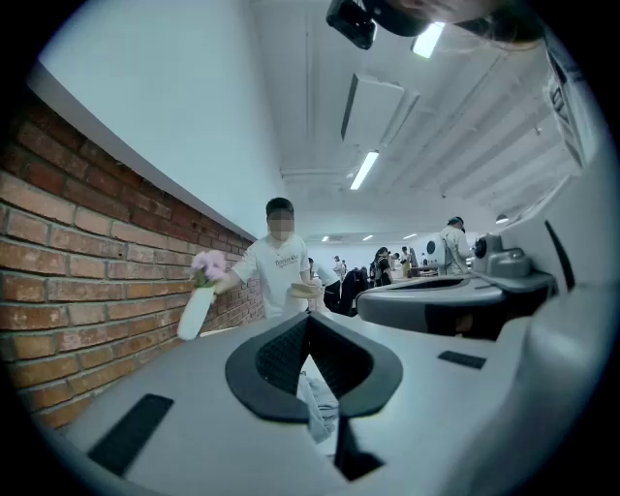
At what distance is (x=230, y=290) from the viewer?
3.017 feet

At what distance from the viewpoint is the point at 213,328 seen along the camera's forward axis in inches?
26.59

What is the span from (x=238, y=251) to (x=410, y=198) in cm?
484.5

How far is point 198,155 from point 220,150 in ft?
0.618

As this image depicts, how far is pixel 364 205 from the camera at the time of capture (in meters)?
3.835

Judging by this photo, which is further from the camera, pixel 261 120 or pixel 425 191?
pixel 425 191

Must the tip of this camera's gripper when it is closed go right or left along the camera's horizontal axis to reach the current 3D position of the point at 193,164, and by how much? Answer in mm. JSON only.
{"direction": "left", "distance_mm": 432}

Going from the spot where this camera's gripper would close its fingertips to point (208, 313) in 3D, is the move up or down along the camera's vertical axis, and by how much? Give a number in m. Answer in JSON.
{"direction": "down", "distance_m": 0.326}

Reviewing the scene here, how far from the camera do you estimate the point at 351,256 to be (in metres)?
4.575

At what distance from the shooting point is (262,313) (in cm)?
154.9

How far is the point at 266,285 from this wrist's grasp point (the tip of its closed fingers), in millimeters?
860

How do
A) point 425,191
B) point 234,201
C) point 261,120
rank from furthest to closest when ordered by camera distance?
point 425,191, point 261,120, point 234,201

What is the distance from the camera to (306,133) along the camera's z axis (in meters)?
1.929

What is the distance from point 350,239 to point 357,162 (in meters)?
2.509

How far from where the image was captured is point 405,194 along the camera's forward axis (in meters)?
3.841

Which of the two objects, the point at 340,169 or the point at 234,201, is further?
the point at 340,169

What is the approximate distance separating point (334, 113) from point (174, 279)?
8.083ft

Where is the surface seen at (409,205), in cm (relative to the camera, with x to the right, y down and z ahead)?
(310.2, -117.2, 387.9)

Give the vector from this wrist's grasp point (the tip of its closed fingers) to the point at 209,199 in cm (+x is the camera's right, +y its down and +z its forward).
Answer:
(-42.9, -24.6, 43.0)

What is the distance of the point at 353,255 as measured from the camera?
180.08 inches

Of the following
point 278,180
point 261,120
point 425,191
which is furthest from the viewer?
point 425,191

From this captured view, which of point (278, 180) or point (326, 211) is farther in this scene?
point (326, 211)

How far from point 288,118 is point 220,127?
163.1 centimetres

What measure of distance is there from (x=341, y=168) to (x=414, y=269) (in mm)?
3593

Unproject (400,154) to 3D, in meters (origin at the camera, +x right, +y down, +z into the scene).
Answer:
(1.904, -1.850, 2.431)

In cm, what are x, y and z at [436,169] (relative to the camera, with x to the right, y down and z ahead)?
(315.5, -184.9, 265.8)

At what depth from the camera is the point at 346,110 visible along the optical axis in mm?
1362
